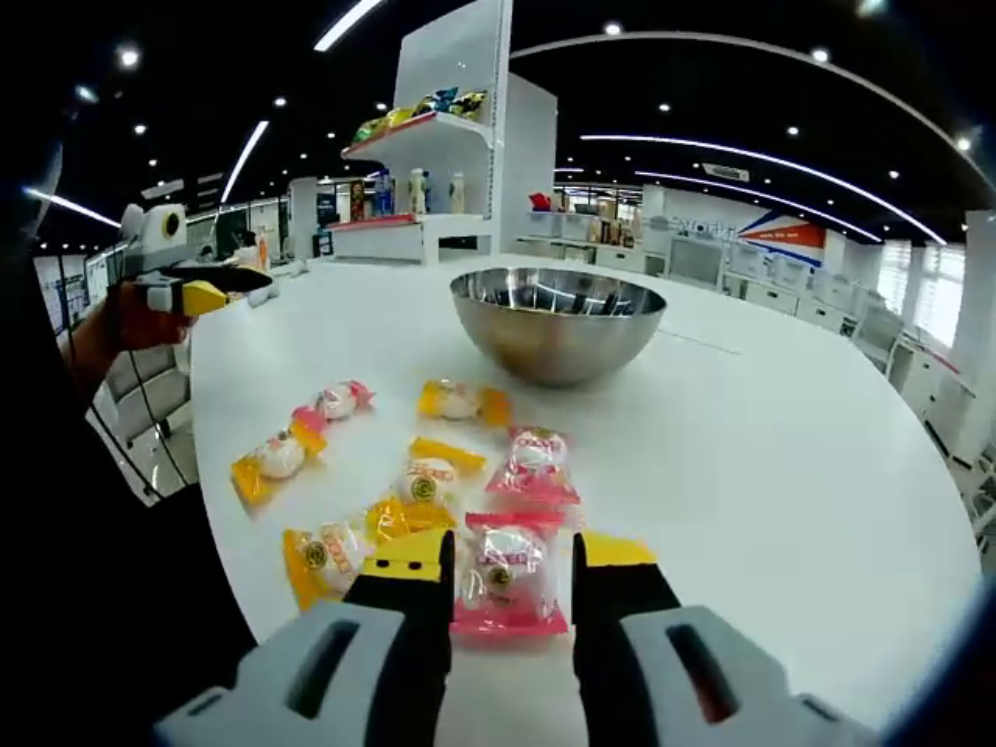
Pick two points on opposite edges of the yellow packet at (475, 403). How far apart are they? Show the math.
Actual size ≈ 7.3 cm
Opposite edges: (420, 395), (511, 409)
Size in pixels = √((511 - 420)² + (409 - 395)²) = 92 px
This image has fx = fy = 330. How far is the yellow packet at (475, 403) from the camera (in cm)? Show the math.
Distance = focal length · actual size / size in pixels = 330 · 7.3 / 92 = 26.2 cm
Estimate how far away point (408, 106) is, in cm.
115.6
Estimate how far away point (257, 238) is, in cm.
103.3
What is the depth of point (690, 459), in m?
0.213
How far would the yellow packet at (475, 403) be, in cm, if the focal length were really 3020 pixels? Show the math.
Distance = focal length · actual size / size in pixels = 3020 · 7.3 / 92 = 239.6 cm
